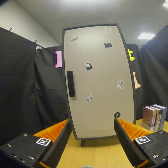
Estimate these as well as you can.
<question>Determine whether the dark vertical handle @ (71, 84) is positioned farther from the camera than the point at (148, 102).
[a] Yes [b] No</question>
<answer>b</answer>
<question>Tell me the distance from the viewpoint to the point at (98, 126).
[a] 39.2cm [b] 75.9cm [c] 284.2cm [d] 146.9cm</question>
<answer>a</answer>
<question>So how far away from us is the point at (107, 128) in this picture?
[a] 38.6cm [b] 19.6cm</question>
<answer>a</answer>
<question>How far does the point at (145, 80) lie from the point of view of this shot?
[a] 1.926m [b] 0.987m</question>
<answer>b</answer>
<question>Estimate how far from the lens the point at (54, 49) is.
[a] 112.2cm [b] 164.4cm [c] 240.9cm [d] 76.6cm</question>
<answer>a</answer>
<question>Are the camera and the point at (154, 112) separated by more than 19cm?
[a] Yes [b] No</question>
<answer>a</answer>
